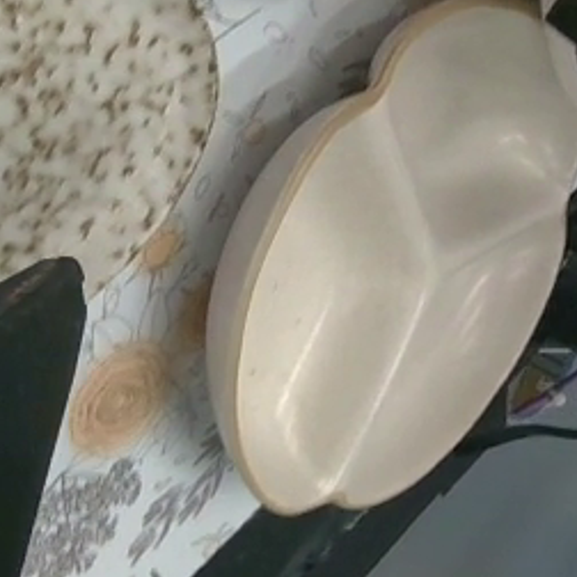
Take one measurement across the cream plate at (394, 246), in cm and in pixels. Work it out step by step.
Real span ≈ 19.8 cm
Edges: (268, 506), (518, 4)
Apparent span = √((518 − 268)² + (506 − 4)²) = 561 px
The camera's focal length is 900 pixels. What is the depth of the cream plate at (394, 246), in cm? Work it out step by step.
Distance from the camera = focal length × real span / apparent span = 900 × 19.8 / 561 = 31.8 cm
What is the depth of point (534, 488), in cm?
62.7
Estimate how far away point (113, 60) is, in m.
0.241
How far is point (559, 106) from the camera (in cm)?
38.2
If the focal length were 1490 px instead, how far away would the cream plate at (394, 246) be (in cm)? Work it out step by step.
Distance from the camera = focal length × real span / apparent span = 1490 × 19.8 / 561 = 52.6 cm
